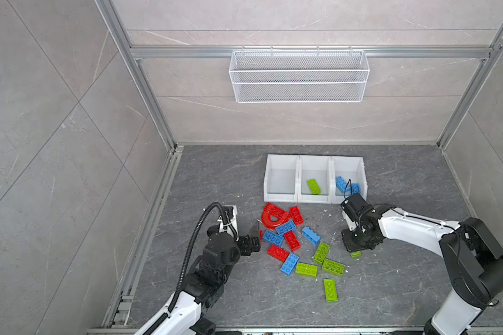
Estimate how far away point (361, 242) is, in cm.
80.6
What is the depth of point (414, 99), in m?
1.099
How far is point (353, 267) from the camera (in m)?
0.894
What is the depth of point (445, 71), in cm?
100.4
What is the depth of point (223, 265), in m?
0.643
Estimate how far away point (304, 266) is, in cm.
87.6
